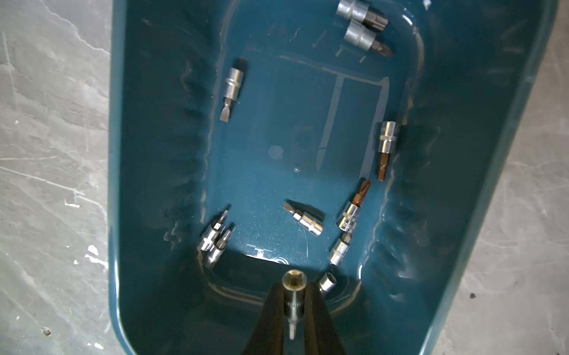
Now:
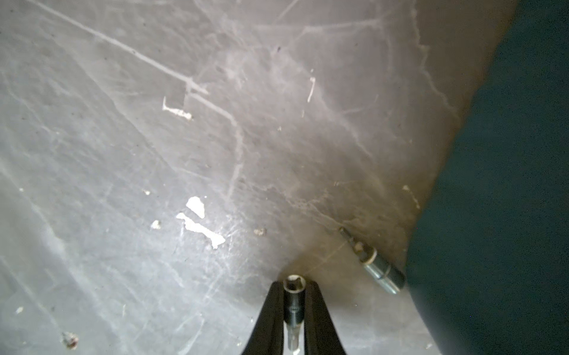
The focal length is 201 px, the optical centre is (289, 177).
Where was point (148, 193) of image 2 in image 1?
[68, 246]
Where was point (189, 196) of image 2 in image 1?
[88, 245]
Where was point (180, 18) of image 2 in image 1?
[62, 163]
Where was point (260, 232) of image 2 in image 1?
hidden
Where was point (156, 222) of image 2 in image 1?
[75, 260]
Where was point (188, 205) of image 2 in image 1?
[88, 250]
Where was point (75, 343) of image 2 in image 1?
[50, 332]
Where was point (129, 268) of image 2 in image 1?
[67, 287]
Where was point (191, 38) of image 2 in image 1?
[70, 171]
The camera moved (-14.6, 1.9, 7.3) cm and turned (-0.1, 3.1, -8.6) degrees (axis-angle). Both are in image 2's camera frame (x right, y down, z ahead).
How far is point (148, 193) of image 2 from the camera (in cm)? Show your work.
Match in image 1: (68, 246)
Lens distortion: small
Without the rotation = (68, 246) rotated by (0.1, -3.1, 8.6) degrees = (34, 213)
Parallax in x = 34 − 148 = -114 px
Pixels from centre = 34 − 289 = -255 px
Depth = (focal length × move right − pixels from centre × move ahead) ÷ parallax = (201 × (-14.6) − (-255) × 7.3) ÷ (-114) = (-2934.6 − (-1861.5)) ÷ (-114) = -1073.1 ÷ (-114) = 9.4 cm
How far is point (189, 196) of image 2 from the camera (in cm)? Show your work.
Match in image 1: (88, 245)
Lens distortion: small
Without the rotation = (88, 245) rotated by (0.1, -3.1, 8.6) degrees = (57, 215)
Parallax in x = 57 − 189 = -132 px
Pixels from centre = 57 − 289 = -232 px
Depth = (focal length × move right − pixels from centre × move ahead) ÷ parallax = (201 × (-14.6) − (-232) × 7.3) ÷ (-132) = (-2934.6 − (-1693.6)) ÷ (-132) = -1241 ÷ (-132) = 9.4 cm
